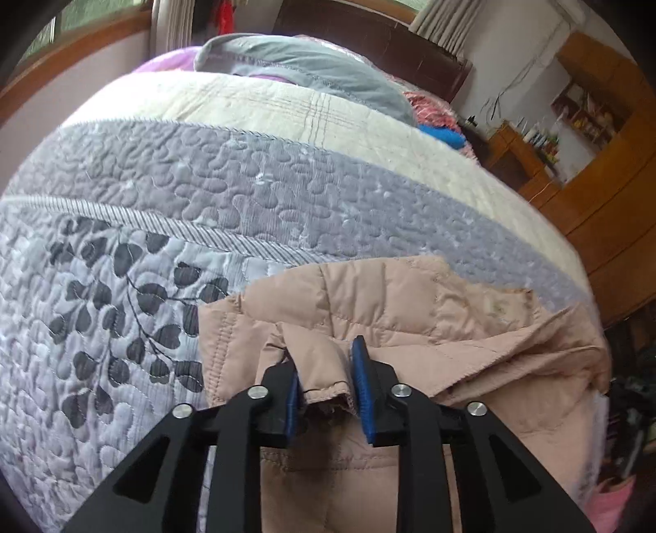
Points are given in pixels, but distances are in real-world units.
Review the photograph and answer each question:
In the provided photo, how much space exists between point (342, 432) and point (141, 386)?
5.21 inches

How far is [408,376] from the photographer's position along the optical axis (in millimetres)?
120

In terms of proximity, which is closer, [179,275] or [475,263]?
[179,275]

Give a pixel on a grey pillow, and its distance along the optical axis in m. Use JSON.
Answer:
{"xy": [295, 65], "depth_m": 0.500}

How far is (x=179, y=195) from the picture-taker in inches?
7.40

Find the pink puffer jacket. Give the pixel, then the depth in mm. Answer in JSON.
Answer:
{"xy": [410, 328], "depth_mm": 174}

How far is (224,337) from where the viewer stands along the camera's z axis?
12.7 centimetres

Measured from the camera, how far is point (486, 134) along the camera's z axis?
6.698 feet

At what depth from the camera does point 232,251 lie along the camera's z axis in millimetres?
184

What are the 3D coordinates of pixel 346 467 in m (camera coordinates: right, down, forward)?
(0.011, 0.112, 0.118)

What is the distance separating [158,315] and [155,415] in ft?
0.225

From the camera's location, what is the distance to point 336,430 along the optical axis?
0.417 ft

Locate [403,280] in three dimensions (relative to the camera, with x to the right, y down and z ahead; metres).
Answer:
(0.058, 0.001, 0.188)

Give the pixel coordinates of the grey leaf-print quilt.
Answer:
(102, 287)

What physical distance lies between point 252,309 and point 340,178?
0.596 feet

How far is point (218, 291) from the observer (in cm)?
16.7

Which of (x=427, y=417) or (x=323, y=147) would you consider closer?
(x=427, y=417)

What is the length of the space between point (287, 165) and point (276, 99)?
0.179 metres

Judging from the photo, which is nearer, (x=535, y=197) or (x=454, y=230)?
(x=454, y=230)

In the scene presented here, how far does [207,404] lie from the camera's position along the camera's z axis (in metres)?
0.132
